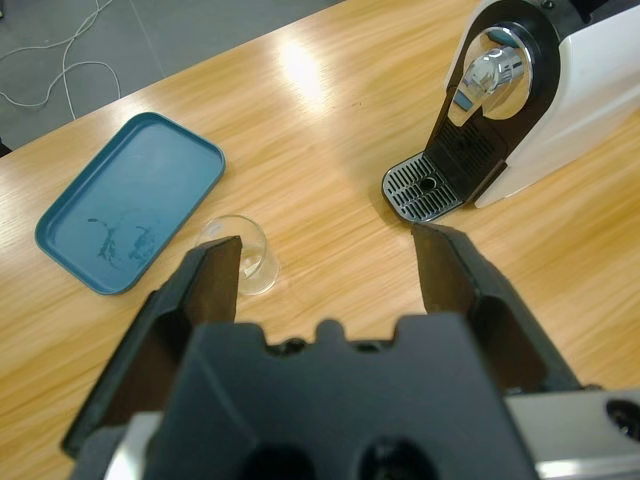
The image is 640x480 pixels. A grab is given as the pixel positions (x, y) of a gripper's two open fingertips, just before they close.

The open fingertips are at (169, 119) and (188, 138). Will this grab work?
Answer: No

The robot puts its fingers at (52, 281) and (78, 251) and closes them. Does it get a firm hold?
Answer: Yes

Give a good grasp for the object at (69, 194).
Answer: [[164, 219], [194, 237]]

